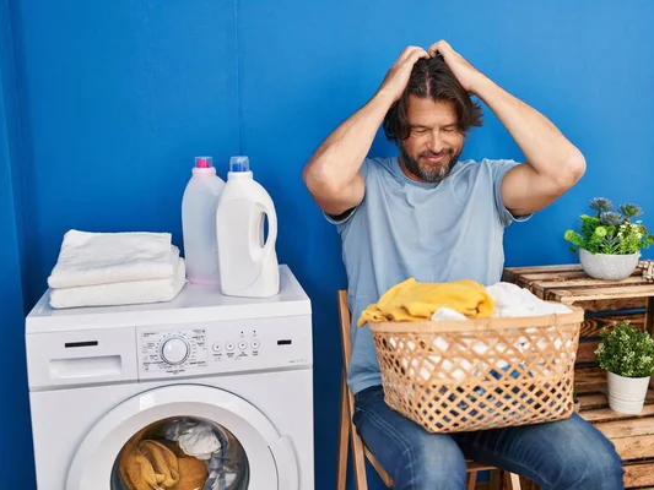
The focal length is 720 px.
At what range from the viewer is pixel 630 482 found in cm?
188

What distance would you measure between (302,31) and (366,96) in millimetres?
262

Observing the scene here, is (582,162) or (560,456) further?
(582,162)

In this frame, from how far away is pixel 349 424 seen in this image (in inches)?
78.8

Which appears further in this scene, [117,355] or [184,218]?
[184,218]

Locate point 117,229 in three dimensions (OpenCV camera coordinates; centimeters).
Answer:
(-60, -4, 206)

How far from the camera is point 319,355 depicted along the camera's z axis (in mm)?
2218

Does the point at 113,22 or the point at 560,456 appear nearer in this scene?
the point at 560,456

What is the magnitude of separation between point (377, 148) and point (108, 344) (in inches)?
38.8

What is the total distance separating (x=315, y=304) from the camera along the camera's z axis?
2198mm

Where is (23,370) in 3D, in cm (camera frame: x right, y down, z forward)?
(-83, 34, 198)

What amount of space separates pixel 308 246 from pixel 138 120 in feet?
1.99

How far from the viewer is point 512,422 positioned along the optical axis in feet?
4.73

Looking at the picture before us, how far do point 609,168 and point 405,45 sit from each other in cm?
77

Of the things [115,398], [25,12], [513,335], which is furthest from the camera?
[25,12]

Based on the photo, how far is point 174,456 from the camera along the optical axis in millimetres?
1782

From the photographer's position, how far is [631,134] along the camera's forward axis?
2.27 metres

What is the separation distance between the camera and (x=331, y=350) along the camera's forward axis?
7.29 feet

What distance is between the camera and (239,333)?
5.34 ft

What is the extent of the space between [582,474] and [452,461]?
266mm

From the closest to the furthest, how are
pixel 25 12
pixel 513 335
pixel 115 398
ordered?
pixel 513 335
pixel 115 398
pixel 25 12

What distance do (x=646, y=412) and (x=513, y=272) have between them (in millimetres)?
535

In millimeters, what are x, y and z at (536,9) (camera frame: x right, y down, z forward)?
(631, -710, 2142)
